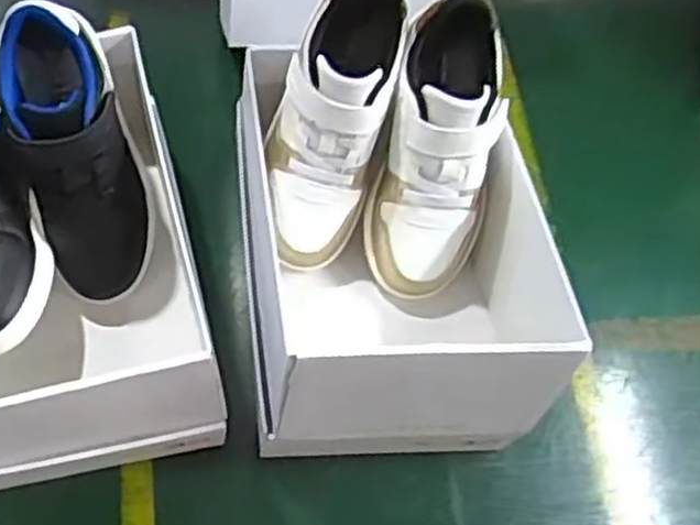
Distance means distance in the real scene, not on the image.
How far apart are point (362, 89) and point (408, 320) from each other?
0.596 ft

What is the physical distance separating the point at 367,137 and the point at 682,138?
1.773ft

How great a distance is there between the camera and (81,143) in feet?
1.73

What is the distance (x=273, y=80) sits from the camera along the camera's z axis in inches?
25.36

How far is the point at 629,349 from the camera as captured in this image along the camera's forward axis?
2.424 feet

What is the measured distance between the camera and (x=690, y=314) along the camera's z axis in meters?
0.75

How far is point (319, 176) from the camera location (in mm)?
608

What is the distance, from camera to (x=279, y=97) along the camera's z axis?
0.65m

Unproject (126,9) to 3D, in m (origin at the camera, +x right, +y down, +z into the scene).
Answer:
(-0.220, -0.244, 0.795)

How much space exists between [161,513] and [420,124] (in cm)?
32.7

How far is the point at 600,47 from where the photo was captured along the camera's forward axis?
1.03 m

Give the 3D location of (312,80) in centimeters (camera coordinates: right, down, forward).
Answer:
(-3.1, -12.2, 58.1)

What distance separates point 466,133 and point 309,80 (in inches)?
4.35

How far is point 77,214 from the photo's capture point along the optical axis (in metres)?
0.58

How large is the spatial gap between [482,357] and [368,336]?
0.12m

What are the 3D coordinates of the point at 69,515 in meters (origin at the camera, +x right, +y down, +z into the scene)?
(-0.201, 0.182, 0.552)

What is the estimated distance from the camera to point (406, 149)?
60.3 centimetres
